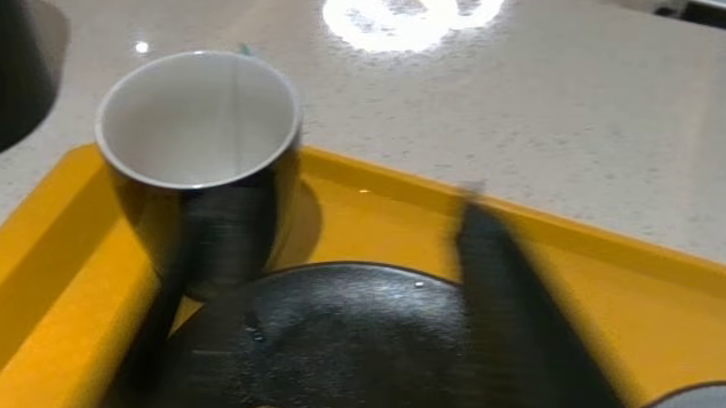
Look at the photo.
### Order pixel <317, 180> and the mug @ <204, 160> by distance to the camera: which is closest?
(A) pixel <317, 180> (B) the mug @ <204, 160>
B

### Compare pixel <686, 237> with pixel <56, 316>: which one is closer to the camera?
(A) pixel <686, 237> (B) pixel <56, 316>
B

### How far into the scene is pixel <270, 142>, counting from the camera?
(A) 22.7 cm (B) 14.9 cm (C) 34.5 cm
C

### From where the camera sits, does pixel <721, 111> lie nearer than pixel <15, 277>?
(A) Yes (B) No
B

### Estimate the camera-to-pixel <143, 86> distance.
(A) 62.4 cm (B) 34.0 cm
B

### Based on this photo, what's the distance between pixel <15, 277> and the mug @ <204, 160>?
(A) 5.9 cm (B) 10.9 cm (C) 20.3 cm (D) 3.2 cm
B

